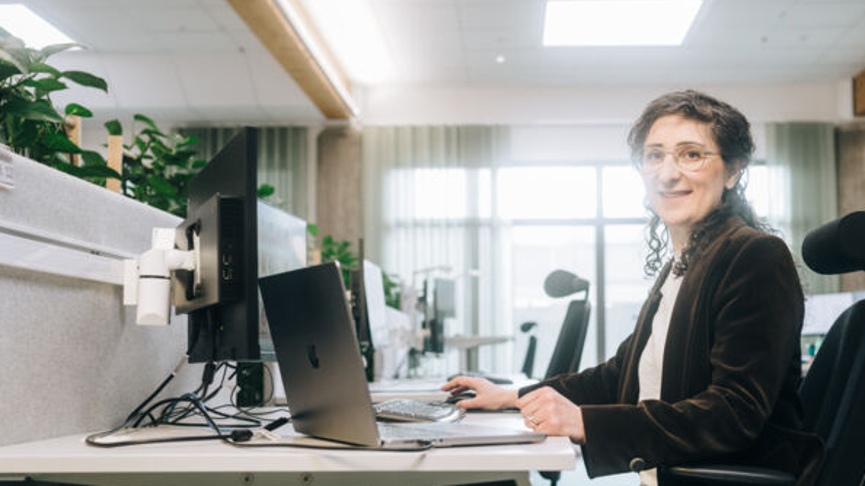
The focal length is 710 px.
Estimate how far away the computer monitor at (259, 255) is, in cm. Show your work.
Endpoints: (243, 127), (243, 363)
Real span ≈ 36.3 cm
Apparent span = 363 − 127 = 236 px
Distance from the camera = focal length × real span ÷ apparent span = 710 × 36.3 ÷ 236 = 109.2 cm
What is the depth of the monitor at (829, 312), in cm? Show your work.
Endpoints: (805, 301), (854, 301)
Real span ≈ 32.5 cm
Apparent span = 854 − 805 = 49 px
Distance from the camera = focal length × real span ÷ apparent span = 710 × 32.5 ÷ 49 = 470.9 cm
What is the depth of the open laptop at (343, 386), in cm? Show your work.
Endpoints: (259, 279), (543, 438)
Real span ≈ 40.0 cm
Apparent span = √((543 − 259)² + (438 − 279)²) = 325 px
Distance from the camera = focal length × real span ÷ apparent span = 710 × 40.0 ÷ 325 = 87.4 cm
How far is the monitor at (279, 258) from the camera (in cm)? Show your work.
Endpoints: (270, 204), (270, 362)
Real span ≈ 36.5 cm
Apparent span = 362 − 204 = 158 px
Distance from the camera = focal length × real span ÷ apparent span = 710 × 36.5 ÷ 158 = 164.0 cm
